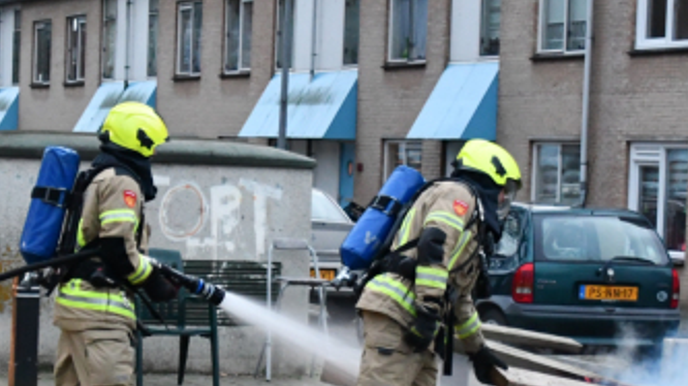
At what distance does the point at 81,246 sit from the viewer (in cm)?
775

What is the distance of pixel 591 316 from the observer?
1607 centimetres

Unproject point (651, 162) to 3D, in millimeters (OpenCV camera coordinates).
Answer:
(4845, -489, 26152)

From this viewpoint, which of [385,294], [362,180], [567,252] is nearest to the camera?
[385,294]

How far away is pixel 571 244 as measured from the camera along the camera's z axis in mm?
16309

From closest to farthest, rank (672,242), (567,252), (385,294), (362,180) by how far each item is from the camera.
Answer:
1. (385,294)
2. (567,252)
3. (672,242)
4. (362,180)

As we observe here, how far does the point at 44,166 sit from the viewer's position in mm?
7957

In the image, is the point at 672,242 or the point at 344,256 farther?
the point at 672,242

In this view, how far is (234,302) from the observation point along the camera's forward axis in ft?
30.0

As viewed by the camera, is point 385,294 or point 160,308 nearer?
point 385,294

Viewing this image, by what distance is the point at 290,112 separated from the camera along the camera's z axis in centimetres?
3494

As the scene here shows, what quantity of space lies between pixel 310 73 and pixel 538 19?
304 inches

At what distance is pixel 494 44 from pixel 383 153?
388cm

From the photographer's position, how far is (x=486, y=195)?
765 cm

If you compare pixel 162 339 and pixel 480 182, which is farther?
pixel 162 339

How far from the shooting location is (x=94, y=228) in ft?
25.2

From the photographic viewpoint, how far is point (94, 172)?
7872 mm

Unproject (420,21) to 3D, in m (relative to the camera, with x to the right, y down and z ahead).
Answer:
(1.45, -3.25, 31.78)

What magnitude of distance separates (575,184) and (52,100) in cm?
2249

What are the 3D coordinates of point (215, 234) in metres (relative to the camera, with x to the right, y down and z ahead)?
(-1.02, 0.33, 13.33)

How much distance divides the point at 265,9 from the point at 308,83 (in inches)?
99.3

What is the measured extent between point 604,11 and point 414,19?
576 cm

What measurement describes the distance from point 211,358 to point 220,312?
0.46 metres
